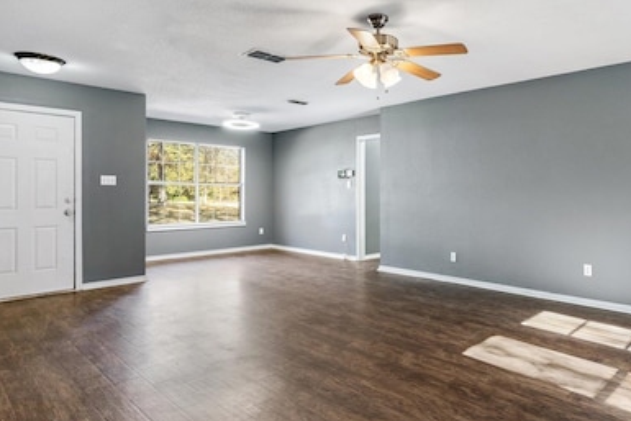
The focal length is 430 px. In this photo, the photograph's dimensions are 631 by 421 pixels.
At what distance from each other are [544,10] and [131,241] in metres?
5.54

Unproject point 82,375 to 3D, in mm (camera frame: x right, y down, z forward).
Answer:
(-1497, 1080, 3077)

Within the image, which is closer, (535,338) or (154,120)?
(535,338)

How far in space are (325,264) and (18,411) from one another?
16.8 ft

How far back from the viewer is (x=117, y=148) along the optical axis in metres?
5.95

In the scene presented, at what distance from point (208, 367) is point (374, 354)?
1178 millimetres

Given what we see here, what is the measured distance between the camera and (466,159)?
5.48 metres

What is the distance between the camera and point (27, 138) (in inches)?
210

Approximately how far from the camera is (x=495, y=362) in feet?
9.75

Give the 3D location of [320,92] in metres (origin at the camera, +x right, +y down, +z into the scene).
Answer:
(0.10, -1.57, 5.67)

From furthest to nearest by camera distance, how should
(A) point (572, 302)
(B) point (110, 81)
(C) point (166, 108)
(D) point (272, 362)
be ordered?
1. (C) point (166, 108)
2. (B) point (110, 81)
3. (A) point (572, 302)
4. (D) point (272, 362)

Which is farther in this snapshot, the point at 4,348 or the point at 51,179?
the point at 51,179

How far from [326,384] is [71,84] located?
16.0ft

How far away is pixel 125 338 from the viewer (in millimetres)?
3829

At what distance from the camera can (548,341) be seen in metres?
3.33

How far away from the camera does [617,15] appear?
115 inches

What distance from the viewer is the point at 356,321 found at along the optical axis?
4.09 meters

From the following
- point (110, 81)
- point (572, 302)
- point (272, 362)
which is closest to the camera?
point (272, 362)

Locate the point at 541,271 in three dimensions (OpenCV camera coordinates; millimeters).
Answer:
(2640, 701, 4735)

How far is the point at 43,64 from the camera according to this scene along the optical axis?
4404 millimetres

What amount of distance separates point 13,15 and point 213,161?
551 centimetres

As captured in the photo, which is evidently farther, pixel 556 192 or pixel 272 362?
pixel 556 192

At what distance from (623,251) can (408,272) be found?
9.47 ft
